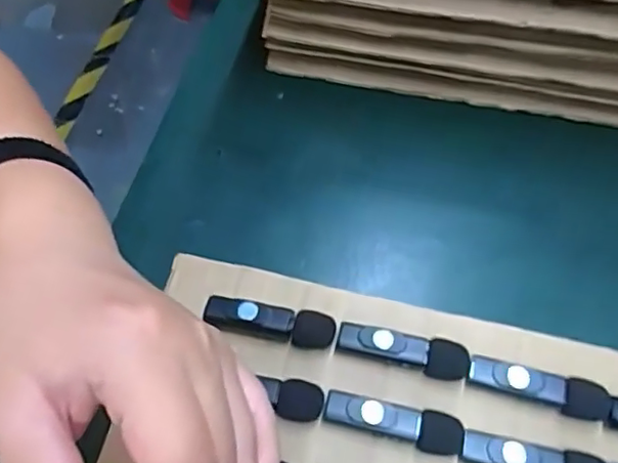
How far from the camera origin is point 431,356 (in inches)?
11.83

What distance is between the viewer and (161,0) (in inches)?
56.22

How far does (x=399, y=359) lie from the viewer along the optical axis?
296 millimetres

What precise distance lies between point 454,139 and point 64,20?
3.956 ft

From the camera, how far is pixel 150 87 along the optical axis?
4.134 feet

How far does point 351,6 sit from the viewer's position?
0.340m

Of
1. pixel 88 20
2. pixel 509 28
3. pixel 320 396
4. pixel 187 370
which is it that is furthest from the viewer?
pixel 88 20

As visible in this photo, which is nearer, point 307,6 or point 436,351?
point 436,351

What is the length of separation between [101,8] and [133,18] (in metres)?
0.075

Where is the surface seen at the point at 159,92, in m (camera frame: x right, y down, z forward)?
(-0.310, -0.287, 1.247)

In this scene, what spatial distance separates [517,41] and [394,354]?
0.190 metres

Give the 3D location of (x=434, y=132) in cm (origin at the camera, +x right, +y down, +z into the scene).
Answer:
(8.0, -6.3, 38.4)

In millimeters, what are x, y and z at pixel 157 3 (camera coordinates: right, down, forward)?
(-360, -539, 1428)

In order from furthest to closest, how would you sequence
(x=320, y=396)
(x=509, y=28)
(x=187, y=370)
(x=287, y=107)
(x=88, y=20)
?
(x=88, y=20)
(x=287, y=107)
(x=509, y=28)
(x=320, y=396)
(x=187, y=370)

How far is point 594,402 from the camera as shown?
11.34 inches

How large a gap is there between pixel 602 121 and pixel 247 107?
224mm

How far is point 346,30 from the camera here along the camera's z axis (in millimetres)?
360

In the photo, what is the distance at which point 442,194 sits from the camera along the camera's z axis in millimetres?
360

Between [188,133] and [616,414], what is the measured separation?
11.28 inches

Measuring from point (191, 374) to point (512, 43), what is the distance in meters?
0.269

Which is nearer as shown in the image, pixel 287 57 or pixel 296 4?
pixel 296 4

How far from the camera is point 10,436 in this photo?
0.583 feet

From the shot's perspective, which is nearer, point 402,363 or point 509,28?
point 402,363
